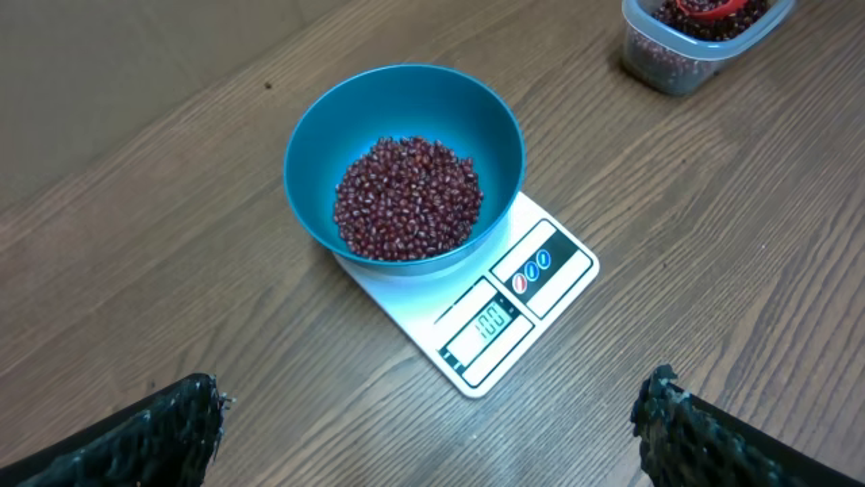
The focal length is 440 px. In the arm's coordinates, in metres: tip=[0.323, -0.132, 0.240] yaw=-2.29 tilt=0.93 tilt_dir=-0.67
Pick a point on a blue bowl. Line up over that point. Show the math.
Blue bowl: at (403, 100)
Spot straight below the gripper: (454, 446)
Error right in the image ≈ -0.037 m
Error up in the image ≈ 0.255 m
Image right, in the arm's axes = (cos(yaw), sin(yaw)) = (cos(-2.29), sin(-2.29)) = (-0.659, -0.752)
Image up, in the arm's axes = (-sin(yaw), cos(yaw)) = (0.752, -0.659)
Move = error right × image right + error up × image up = -0.037 × (-0.659, -0.752) + 0.255 × (0.752, -0.659) = (0.216, -0.140) m
New position = tip + move = (0.323, -0.132) + (0.216, -0.140) = (0.539, -0.272) m
Distance to move = √(0.216² + (-0.140)²) = 0.257 m
Lined up already (within 0.02 m)? 0.257 ≥ 0.02, so no
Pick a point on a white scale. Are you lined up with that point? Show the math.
White scale: at (473, 310)
Spot straight below the gripper: (454, 446)
Error right in the image ≈ 0.016 m
Error up in the image ≈ 0.095 m
Image right, in the arm's axes = (cos(yaw), sin(yaw)) = (cos(-2.29), sin(-2.29)) = (-0.659, -0.752)
Image up, in the arm's axes = (-sin(yaw), cos(yaw)) = (0.752, -0.659)
Move = error right × image right + error up × image up = 0.016 × (-0.659, -0.752) + 0.095 × (0.752, -0.659) = (0.061, -0.075) m
New position = tip + move = (0.323, -0.132) + (0.061, -0.075) = (0.384, -0.207) m
Distance to move = √(0.061² + (-0.075)²) = 0.097 m
Lined up (within 0.02 m)? 0.097 ≥ 0.02, so no
